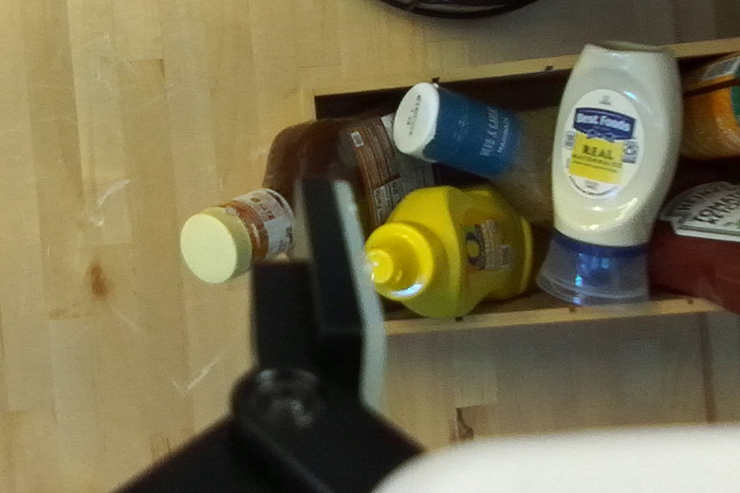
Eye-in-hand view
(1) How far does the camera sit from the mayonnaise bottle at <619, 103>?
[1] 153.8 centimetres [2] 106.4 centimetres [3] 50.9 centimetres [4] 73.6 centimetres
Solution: 3
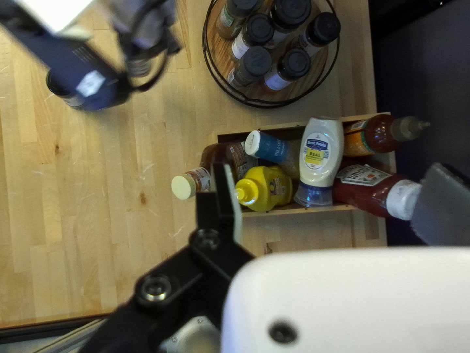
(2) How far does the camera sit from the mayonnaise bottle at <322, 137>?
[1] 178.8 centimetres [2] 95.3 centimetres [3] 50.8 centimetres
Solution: 3
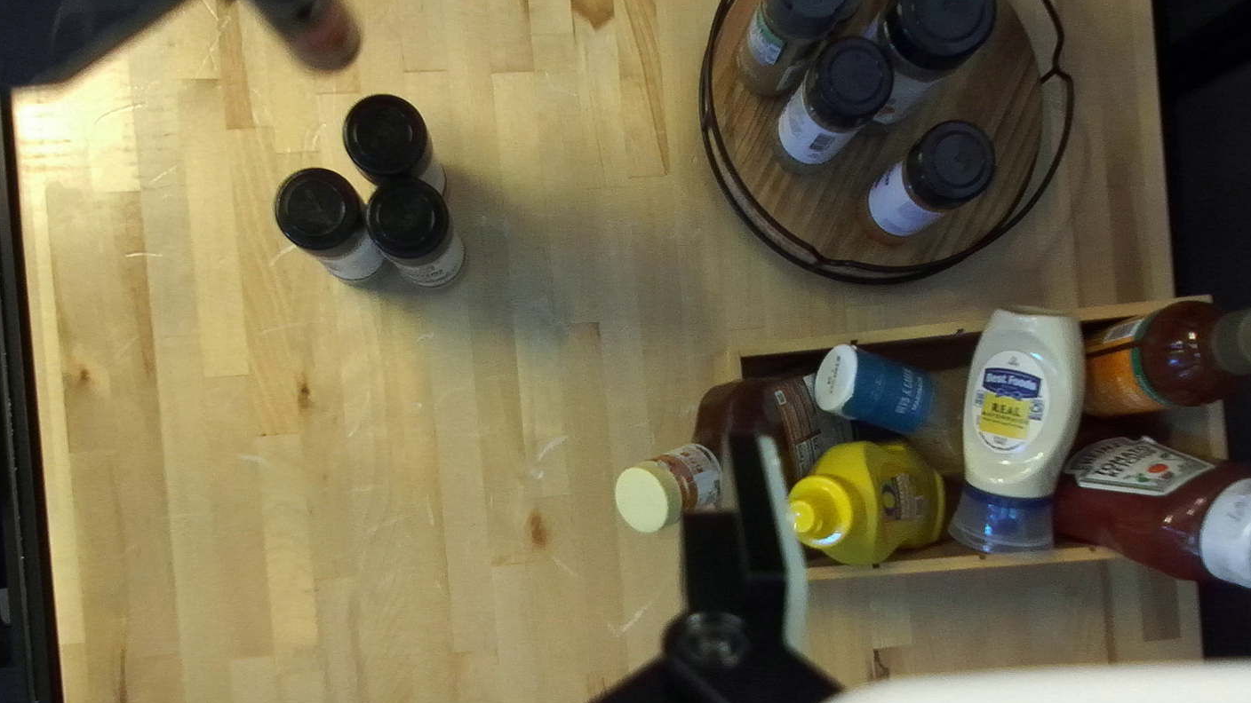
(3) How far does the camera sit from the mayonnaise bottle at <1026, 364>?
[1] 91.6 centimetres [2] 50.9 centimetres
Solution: 2
